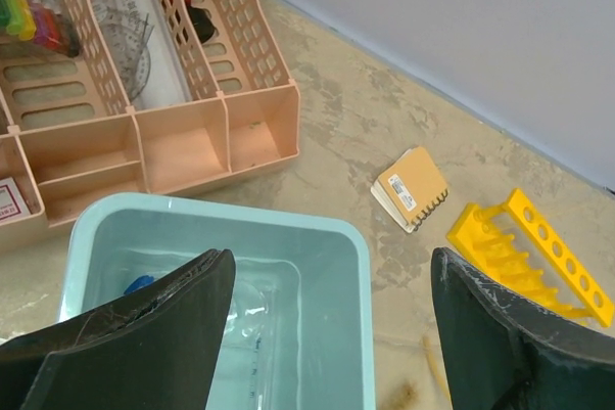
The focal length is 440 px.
Input: Checking: how far is the teal tub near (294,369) from my camera right now? (Unit: centimetres) Just the number.
Output: 42.4
Input: L/R offset to the teal tub from the tips? (Unit: centimetres) Just the number. Use signs: + is right.
Output: -5.0
